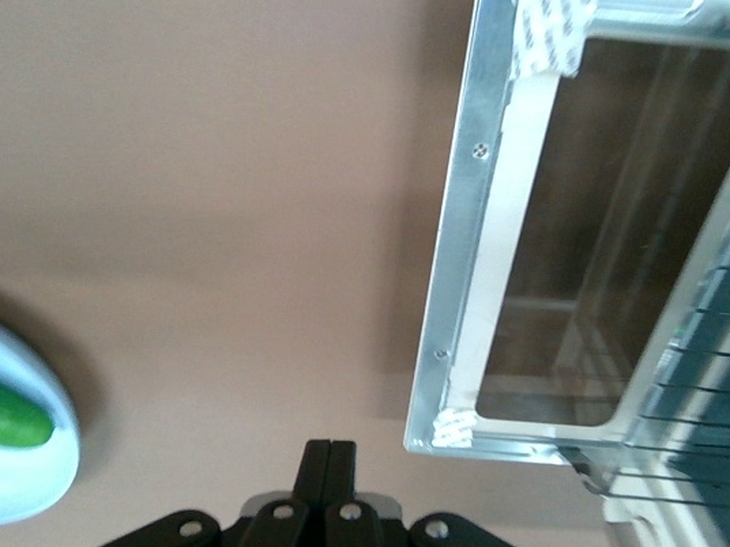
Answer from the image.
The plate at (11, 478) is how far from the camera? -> 396 millimetres
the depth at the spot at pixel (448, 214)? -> 253 millimetres
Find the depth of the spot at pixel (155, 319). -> 331 millimetres
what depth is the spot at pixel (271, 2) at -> 237 millimetres
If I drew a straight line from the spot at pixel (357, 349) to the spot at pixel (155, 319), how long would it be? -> 129 millimetres
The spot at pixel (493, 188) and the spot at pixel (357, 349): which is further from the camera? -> the spot at pixel (357, 349)
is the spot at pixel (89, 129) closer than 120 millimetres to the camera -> no
